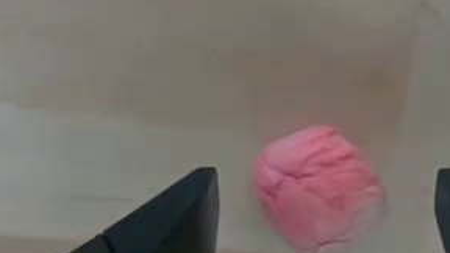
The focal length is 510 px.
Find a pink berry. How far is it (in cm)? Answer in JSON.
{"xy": [319, 188], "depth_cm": 9.5}
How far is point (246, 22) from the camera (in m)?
0.112
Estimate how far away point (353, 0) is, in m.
0.113
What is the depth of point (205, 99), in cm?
11.5
